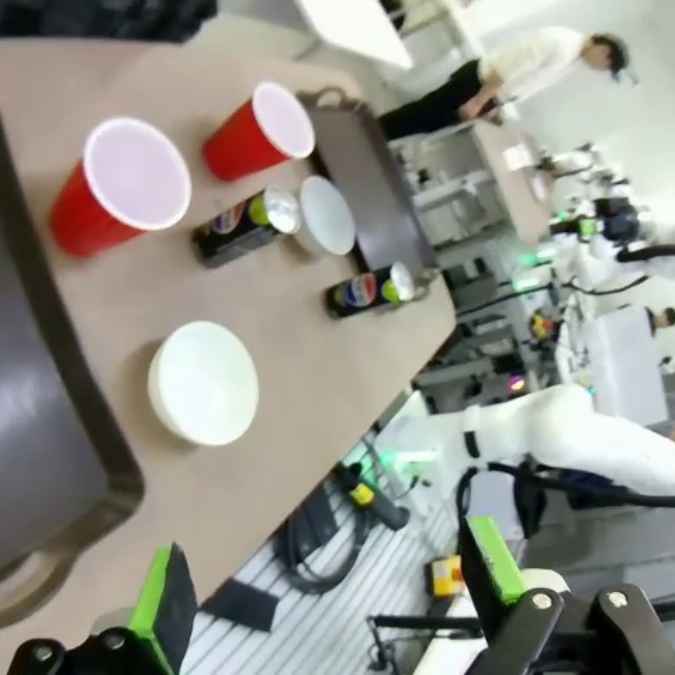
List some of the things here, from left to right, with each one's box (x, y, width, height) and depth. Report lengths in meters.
- red plastic cup: [51, 118, 140, 139]; 0.417 m
- white bowl: [148, 322, 111, 124]; 0.449 m
- black soda can: [193, 187, 108, 82]; 0.469 m
- red plastic cup: [202, 82, 113, 99]; 0.521 m
- white bowl: [295, 176, 61, 80]; 0.672 m
- dark brown tray: [301, 87, 135, 187]; 0.883 m
- black soda can: [325, 263, 90, 55]; 0.630 m

